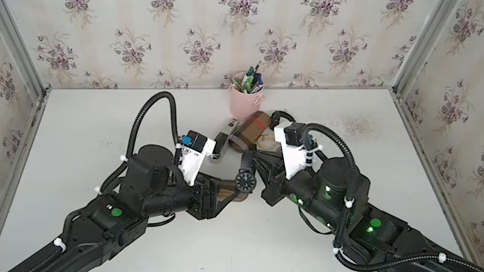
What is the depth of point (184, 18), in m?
1.075
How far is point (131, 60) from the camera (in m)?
1.178
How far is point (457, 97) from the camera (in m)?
1.015
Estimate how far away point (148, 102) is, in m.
0.563
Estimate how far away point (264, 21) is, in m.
1.083
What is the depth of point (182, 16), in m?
1.071
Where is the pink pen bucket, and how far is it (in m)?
(243, 105), 1.087 m
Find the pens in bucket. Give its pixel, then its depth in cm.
(252, 81), 107.0 cm
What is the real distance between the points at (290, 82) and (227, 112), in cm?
25.9
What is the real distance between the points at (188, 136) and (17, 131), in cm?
70.4
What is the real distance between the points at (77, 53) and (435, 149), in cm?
109.7
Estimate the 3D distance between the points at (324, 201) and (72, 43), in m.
0.876
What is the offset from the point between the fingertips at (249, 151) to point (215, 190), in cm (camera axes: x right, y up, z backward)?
-6.4, -6.2, 6.6
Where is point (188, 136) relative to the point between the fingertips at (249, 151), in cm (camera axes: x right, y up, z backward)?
-11.1, 3.1, 4.3
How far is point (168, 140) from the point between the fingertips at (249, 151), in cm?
15.9
